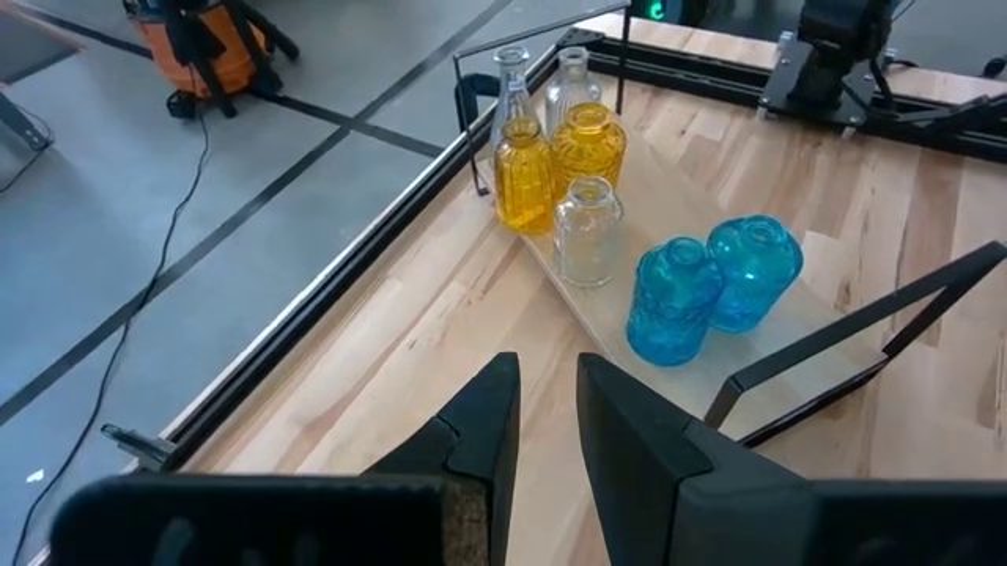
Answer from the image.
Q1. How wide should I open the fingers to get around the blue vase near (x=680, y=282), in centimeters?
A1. about 5.7 cm

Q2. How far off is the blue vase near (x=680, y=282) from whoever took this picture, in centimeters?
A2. about 35.6 cm

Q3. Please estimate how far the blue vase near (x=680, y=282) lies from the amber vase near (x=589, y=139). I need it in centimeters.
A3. about 18.4 cm

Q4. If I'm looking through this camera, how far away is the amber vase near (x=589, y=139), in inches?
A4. about 18.6 in

